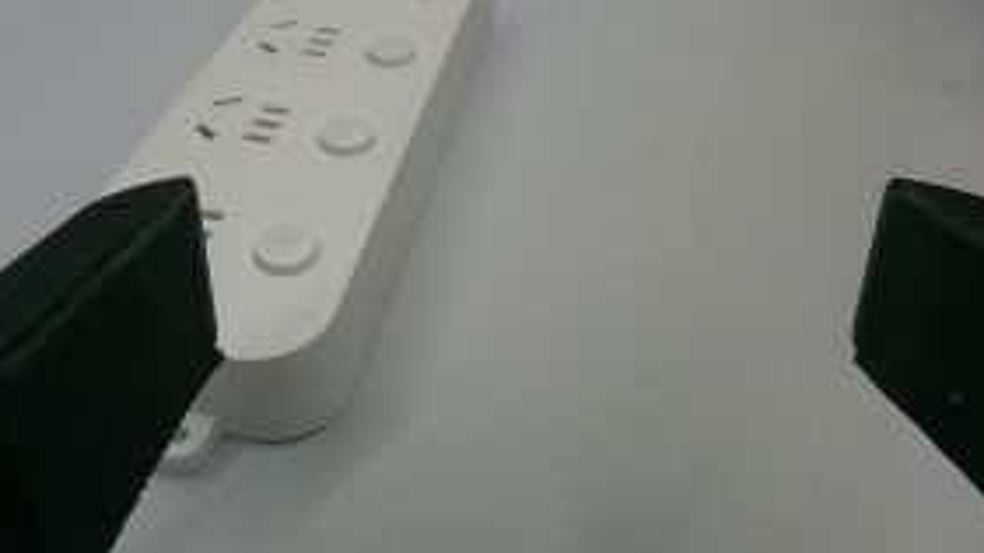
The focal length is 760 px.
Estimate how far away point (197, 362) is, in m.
0.092
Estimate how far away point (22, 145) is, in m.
0.250
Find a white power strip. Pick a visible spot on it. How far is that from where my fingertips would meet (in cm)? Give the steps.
Where the fingertips would meet: pixel (513, 216), depth ≈ 10.8 cm
White power strip: pixel (306, 124), depth ≈ 20.8 cm
Forward = object depth − fingertip depth = 20.8 − 10.8 = 10.0 cm
Right of the fingertips ≈ -5.2 cm
Down from the fingertips ≈ -3.0 cm
Total distance = √(forward² + right² + down²) = √(10.0² + (-5.2)² + (-3.0)²) = 11.7 cm
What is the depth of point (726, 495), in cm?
16.9
